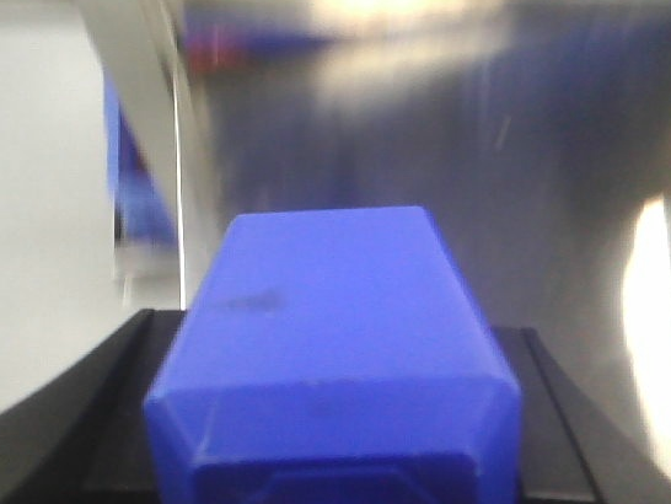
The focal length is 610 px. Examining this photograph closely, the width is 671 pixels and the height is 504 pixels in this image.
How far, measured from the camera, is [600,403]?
379 mm

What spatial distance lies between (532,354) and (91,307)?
1191 mm

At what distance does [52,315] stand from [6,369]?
12.3 cm

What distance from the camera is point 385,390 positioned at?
0.232 ft

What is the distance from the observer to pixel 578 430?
0.083m

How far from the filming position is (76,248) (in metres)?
1.267

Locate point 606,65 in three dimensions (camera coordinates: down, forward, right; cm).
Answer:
(-15.4, 50.6, 22.3)

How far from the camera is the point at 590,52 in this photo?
0.512 metres

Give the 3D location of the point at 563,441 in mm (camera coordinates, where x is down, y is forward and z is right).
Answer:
(25, 81, 29)

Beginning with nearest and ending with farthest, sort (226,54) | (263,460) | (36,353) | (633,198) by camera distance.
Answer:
(263,460) → (633,198) → (226,54) → (36,353)

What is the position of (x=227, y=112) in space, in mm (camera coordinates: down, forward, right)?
(-109, 469, -84)

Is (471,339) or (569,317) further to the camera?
(569,317)

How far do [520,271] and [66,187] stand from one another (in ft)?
3.930

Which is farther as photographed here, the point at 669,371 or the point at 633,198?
the point at 633,198

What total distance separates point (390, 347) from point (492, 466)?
0.019 metres

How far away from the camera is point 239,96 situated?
1.560 ft

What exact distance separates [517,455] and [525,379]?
0.019m

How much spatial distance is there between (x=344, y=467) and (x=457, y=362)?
0.060 feet

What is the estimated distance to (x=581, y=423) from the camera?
0.085 meters

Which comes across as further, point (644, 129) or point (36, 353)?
point (36, 353)

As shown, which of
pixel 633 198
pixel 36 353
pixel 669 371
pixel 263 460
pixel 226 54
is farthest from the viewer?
pixel 36 353

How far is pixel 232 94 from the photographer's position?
47.6 cm

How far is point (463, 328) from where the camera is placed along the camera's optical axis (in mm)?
81
